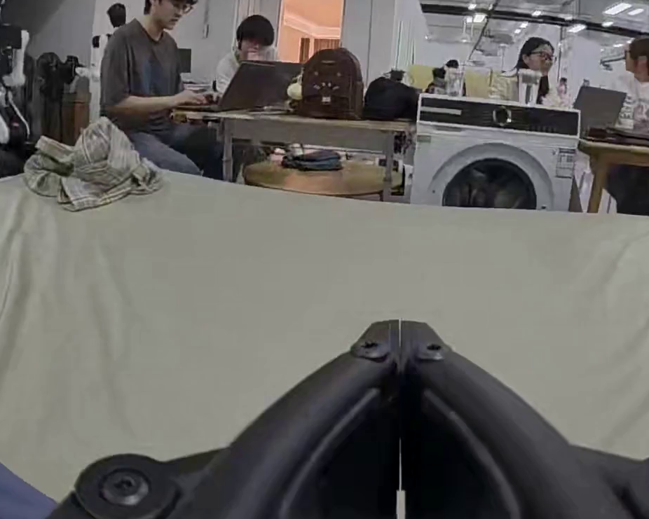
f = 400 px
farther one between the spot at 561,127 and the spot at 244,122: the spot at 244,122
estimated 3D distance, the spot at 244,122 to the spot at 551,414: 151.2 cm
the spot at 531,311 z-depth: 49.3 cm
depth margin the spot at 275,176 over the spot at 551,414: 150.2 cm
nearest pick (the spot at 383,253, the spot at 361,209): the spot at 383,253
